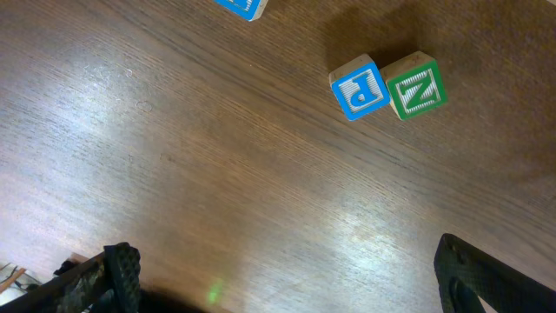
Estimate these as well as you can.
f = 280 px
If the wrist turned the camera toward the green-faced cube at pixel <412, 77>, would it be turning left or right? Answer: right
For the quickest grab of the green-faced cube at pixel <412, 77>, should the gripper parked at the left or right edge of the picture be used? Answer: right
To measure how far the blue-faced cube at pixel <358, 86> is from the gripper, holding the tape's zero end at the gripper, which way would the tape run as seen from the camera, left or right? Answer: right
